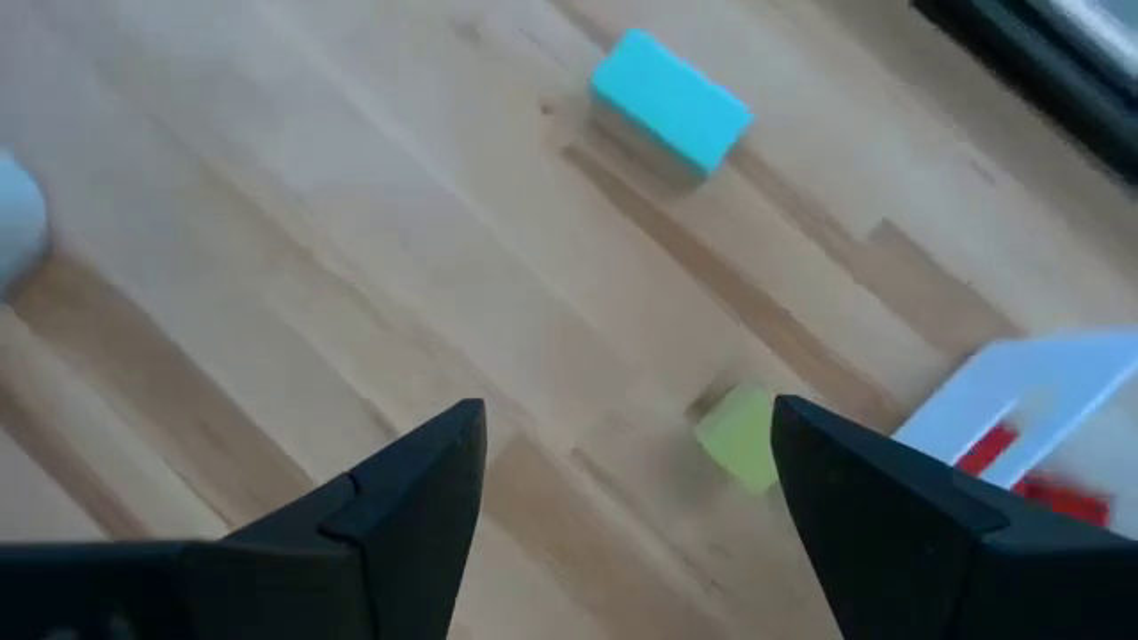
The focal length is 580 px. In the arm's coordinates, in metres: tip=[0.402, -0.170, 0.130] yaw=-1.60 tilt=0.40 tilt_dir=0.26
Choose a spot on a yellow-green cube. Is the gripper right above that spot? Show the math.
Yellow-green cube: at (738, 432)
Where the gripper would land: (645, 372)
Gap right in the picture ≈ 0.035 m
Gap up in the picture ≈ -0.021 m
Picture right, in the arm's axes = (cos(yaw), sin(yaw)) = (cos(-1.60), sin(-1.60)) = (-0.029, -1.000)
Picture up, in the arm's axes = (-sin(yaw), cos(yaw)) = (1.000, -0.029)
Move = gap right × picture right + gap up × picture up = 0.035 × (-0.029, -1.000) + (-0.021) × (1.000, -0.029) = (-0.022, -0.034) m
Target = tip + move = (0.402, -0.170) + (-0.022, -0.034) = (0.380, -0.204) m
Length of the move = √((-0.022)² + (-0.034)²) = 0.040 m
Lined up (within 0.02 m)? 0.040 ≥ 0.02, so no
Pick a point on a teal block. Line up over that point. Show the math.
Teal block: at (671, 100)
Where the gripper would land: (645, 372)
Gap right in the picture ≈ 0.011 m
Gap up in the picture ≈ 0.107 m
Picture right, in the arm's axes = (cos(yaw), sin(yaw)) = (cos(-1.60), sin(-1.60)) = (-0.029, -1.000)
Picture up, in the arm's axes = (-sin(yaw), cos(yaw)) = (1.000, -0.029)
Move = gap right × picture right + gap up × picture up = 0.011 × (-0.029, -1.000) + 0.107 × (1.000, -0.029) = (0.107, -0.014) m
Target = tip + move = (0.402, -0.170) + (0.107, -0.014) = (0.509, -0.184) m
Length of the move = √(0.107² + (-0.014)²) = 0.108 m
Lined up already (within 0.02 m)? 0.108 ≥ 0.02, so no
